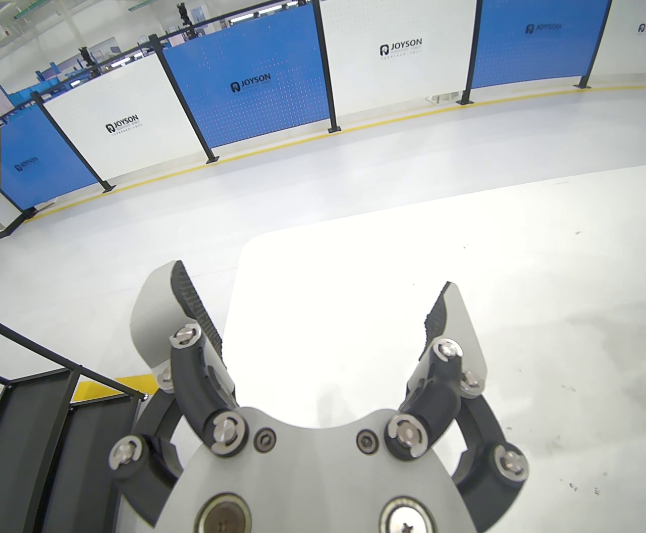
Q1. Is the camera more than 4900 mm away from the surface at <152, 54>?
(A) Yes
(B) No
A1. (B)

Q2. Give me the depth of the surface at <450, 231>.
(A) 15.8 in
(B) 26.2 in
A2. (A)

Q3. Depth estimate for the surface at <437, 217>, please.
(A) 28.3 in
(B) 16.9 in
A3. (B)

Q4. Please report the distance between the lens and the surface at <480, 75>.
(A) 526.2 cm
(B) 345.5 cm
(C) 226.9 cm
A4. (C)

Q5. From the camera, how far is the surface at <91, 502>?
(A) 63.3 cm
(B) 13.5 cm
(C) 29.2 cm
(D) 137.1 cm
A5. (A)

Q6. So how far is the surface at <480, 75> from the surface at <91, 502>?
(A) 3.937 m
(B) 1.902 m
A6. (A)

